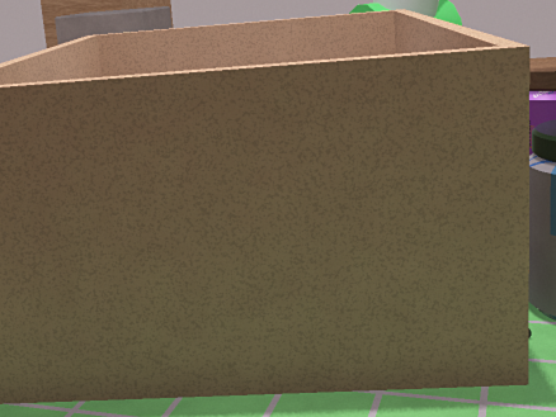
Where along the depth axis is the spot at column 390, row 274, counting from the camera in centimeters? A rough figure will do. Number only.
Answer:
41
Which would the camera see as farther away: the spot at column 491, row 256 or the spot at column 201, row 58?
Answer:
spot at column 201, row 58
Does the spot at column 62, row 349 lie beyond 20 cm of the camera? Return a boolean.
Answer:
True
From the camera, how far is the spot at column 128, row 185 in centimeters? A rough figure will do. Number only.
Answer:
40
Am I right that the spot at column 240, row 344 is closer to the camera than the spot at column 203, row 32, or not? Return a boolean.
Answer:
True
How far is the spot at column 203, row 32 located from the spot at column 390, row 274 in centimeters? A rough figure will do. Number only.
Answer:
42
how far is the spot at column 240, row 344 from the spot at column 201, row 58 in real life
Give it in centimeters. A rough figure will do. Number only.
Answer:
41
